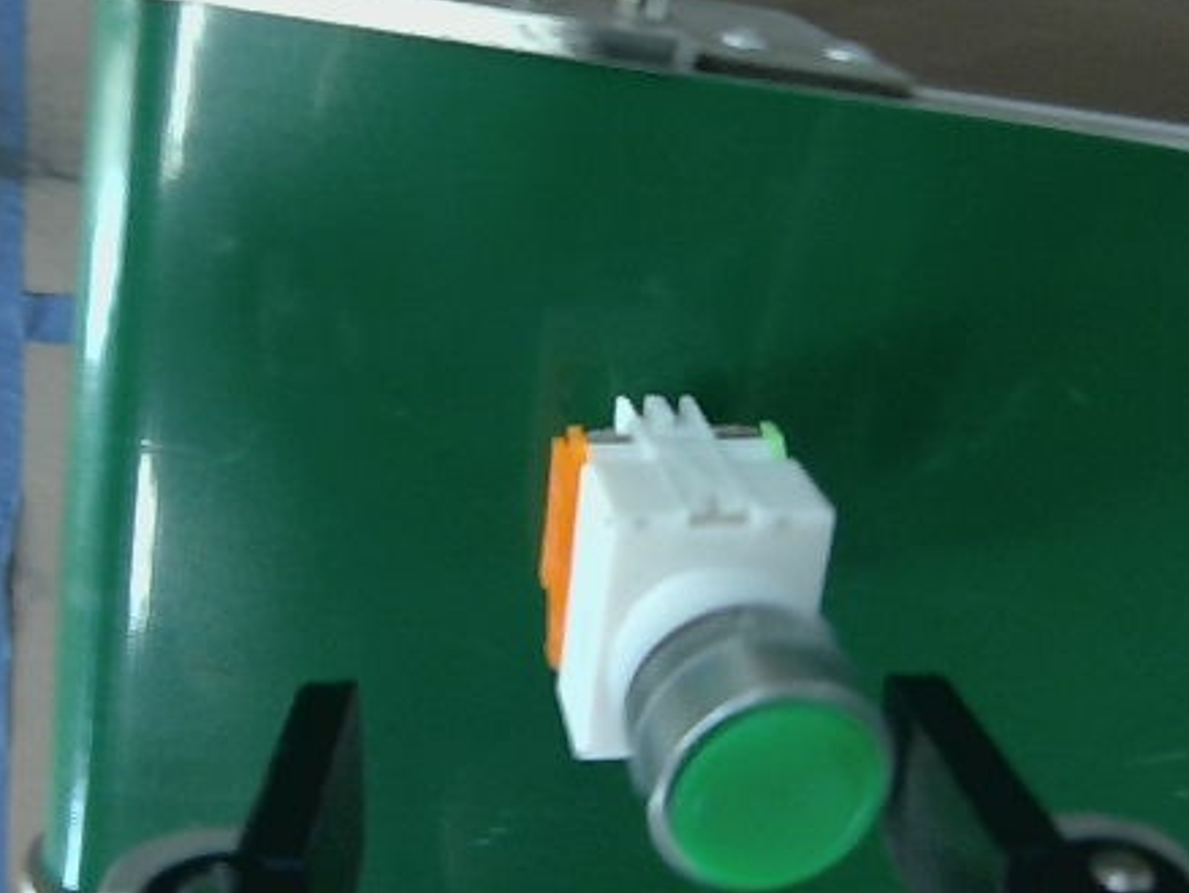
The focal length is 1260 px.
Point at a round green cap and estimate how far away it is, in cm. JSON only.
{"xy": [772, 799], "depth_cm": 14.8}
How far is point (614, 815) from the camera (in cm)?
21.2
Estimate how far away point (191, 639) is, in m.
0.194
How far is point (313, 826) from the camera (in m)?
0.120
